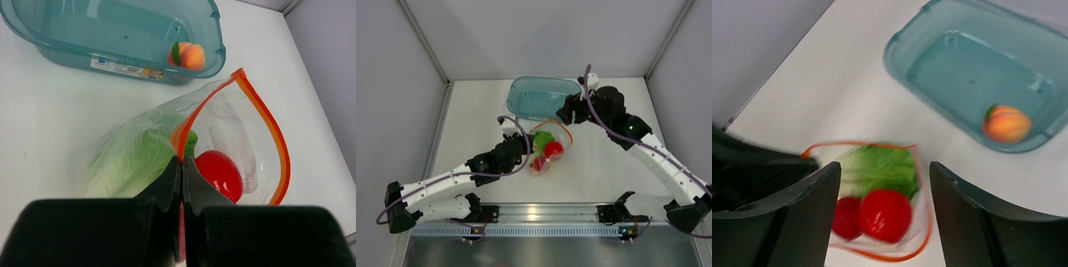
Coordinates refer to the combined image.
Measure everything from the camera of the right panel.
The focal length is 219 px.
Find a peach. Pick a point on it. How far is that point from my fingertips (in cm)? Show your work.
Where the fingertips would meet: pixel (884, 165), depth ~ 14.9 cm
Peach: pixel (1007, 124), depth ~ 36.8 cm
Forward = object depth - fingertip depth = 36.8 - 14.9 = 21.9 cm
Right of the fingertips ~ 20.3 cm
Down from the fingertips ~ -3.9 cm
Straight-line distance = sqrt(forward**2 + right**2 + down**2) = sqrt(21.9**2 + 20.3**2 + (-3.9)**2) = 30.1 cm
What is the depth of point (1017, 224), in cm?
5.0
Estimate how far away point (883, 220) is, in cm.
29.7
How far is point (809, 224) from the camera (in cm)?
8.9
